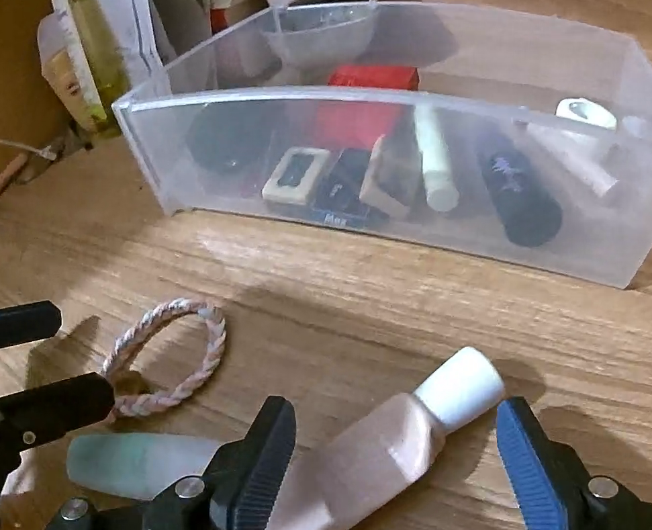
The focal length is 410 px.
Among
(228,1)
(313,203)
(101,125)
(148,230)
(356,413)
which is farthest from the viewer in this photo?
(101,125)

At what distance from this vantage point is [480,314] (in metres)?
0.15

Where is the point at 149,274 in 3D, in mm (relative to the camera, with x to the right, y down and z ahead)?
(-93, 3, 203)

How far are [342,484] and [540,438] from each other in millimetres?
55

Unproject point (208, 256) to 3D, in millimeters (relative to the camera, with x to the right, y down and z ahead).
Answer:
(-59, -5, 202)

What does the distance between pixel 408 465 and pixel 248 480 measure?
48mm

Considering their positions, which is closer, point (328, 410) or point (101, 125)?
point (328, 410)

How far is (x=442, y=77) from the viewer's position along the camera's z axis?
25.9cm

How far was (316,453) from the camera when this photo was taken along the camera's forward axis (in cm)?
11.4

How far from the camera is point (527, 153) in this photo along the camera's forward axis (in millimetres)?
120

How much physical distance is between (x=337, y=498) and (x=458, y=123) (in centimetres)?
12.0

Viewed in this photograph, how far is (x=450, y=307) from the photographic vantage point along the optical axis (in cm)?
15.5

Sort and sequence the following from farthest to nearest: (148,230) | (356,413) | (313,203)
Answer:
(148,230)
(313,203)
(356,413)

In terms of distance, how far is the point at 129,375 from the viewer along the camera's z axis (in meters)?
0.16

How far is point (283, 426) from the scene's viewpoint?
102 mm

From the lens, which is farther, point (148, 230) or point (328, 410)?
point (148, 230)

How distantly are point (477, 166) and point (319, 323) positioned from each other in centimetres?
8.4

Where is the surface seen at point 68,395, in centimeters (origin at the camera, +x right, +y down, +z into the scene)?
(-9.0, 4.1, 11.6)

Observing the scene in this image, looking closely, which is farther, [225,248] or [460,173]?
[225,248]

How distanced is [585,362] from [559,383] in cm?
1.4

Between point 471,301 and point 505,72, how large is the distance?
17.5 cm

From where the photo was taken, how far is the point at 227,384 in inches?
5.94

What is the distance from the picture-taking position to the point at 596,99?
214 mm
